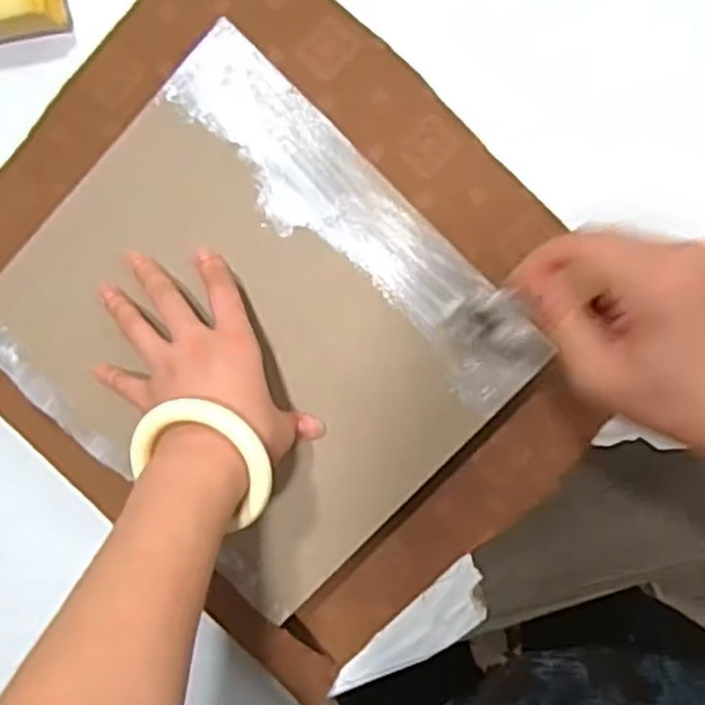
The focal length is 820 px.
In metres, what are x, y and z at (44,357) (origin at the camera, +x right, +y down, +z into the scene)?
(-0.208, 0.004, 0.548)

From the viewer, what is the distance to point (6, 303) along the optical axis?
0.546 metres

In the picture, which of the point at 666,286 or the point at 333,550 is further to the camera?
the point at 333,550

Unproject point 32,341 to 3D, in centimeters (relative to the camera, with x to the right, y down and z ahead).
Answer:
(-21.5, -0.6, 54.7)

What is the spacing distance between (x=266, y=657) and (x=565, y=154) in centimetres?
40.4

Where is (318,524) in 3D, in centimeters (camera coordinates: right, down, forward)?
(-2.3, 11.7, 54.9)

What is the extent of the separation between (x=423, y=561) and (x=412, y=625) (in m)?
0.048

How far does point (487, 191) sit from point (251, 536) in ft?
0.936

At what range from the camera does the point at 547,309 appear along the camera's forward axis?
39.8 cm

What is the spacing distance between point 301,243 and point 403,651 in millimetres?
303

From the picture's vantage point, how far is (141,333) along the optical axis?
0.497 metres

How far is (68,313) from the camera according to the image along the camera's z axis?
0.542 meters

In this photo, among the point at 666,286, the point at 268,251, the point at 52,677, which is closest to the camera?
the point at 52,677

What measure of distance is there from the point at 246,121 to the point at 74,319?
171mm

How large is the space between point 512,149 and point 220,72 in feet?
0.657

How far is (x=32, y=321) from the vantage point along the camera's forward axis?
54.4cm

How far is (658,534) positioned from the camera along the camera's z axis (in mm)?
565

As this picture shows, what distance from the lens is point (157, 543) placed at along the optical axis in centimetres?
36.4

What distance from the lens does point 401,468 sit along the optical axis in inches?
21.58

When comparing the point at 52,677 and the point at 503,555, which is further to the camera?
the point at 503,555

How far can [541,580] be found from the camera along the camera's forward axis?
58.5 cm

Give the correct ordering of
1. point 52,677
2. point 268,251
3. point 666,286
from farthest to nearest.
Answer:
point 268,251
point 666,286
point 52,677

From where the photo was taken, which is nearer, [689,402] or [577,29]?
[689,402]
